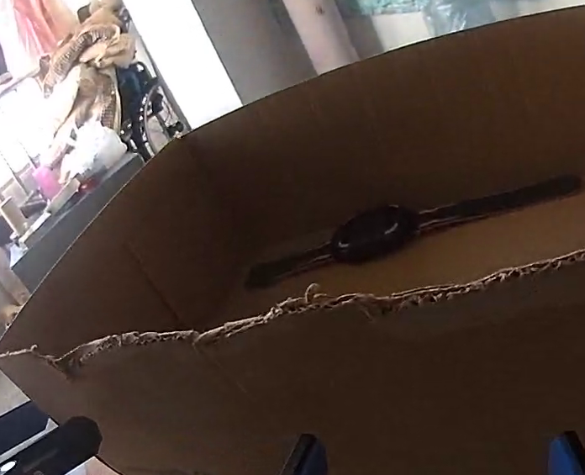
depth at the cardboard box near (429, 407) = 12.5 cm.
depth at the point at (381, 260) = 30.8 cm.
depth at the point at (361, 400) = 13.1 cm.
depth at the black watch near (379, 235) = 31.0 cm.
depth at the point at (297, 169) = 35.0 cm.
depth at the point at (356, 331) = 11.5 cm.
